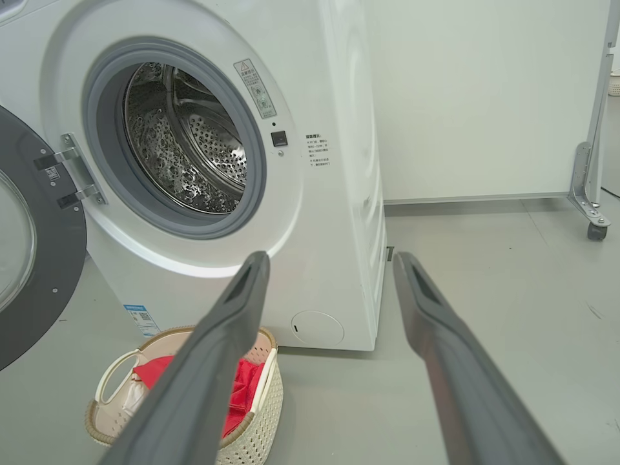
Distance of the surface at (453, 42) from the lens? No need to be exact. Answer in a sentence.
The camera is separated from the surface at (453, 42) by 0.88 m.
What is the depth value of the surface at (372, 428)? No need to be exact. Answer in a sentence.
From the look of it, the surface at (372, 428) is 0.53 m from the camera.
Which is closer to where the photo was taken from, the surface at (586, 336) or the surface at (574, 405)? Answer in a sentence.
For the surface at (586, 336) versus the surface at (574, 405), closer to the camera is the surface at (574, 405).
the depth at the surface at (418, 194)? No need to be exact. Answer in a sentence.
Along the camera's viewing axis, the surface at (418, 194) is 1.12 m out.
